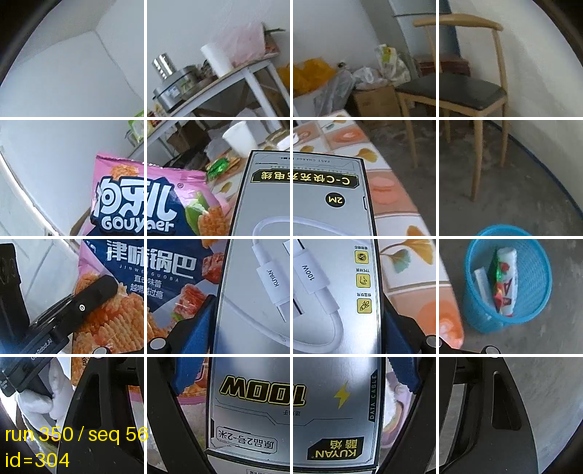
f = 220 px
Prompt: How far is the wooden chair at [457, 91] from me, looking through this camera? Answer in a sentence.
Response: It's 0.502 m away.

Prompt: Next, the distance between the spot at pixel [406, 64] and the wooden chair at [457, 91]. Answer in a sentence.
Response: I get 0.957 m.

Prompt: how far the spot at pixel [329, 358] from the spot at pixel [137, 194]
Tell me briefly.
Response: 0.164 m or so.

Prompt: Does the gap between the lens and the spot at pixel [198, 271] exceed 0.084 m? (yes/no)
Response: yes

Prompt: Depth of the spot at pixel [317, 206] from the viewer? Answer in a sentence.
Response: The camera is 0.125 m from the spot at pixel [317, 206].

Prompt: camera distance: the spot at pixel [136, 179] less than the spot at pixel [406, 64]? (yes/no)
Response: yes

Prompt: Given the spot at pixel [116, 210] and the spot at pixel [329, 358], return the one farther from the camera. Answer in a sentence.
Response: The spot at pixel [116, 210] is further away.

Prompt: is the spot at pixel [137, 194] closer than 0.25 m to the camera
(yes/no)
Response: yes

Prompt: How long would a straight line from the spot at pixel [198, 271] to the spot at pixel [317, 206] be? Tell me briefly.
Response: Looks like 0.109 m.

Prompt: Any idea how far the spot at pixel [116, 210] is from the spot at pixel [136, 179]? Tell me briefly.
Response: ~0.028 m

